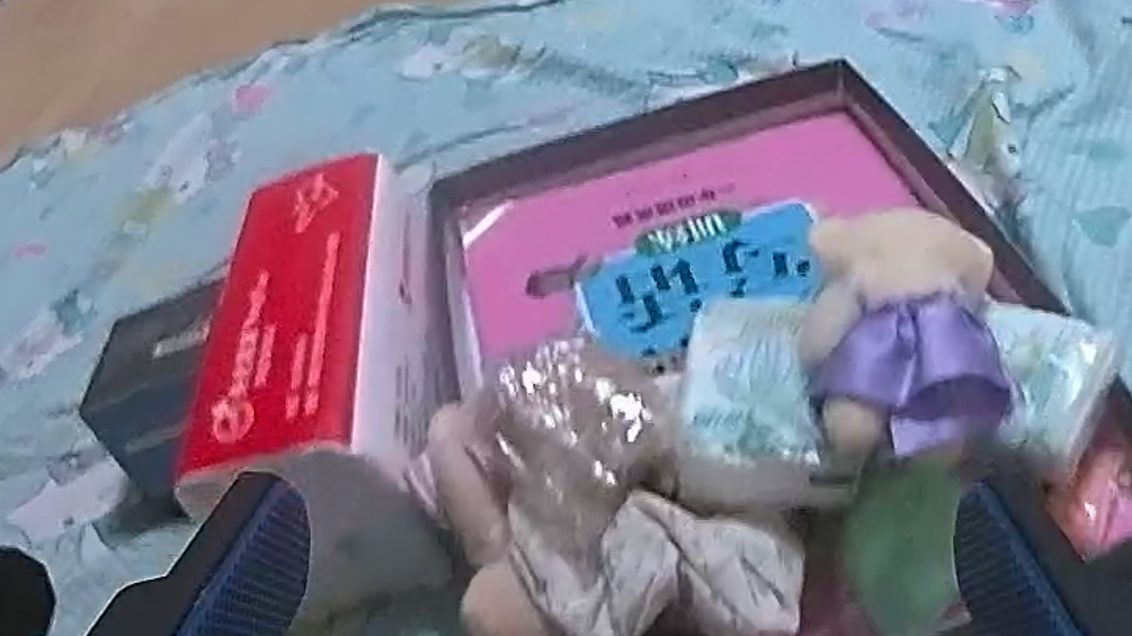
[request] If you stood beside the camera facing the same way as the lens, which side is the plush bear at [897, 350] on, right or left? Answer in JSON.
[reply] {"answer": "right"}
[request] Dragging the plush bear to the right in the image: away from the centre or toward the centre? Answer in JSON.
[reply] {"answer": "away from the centre"}
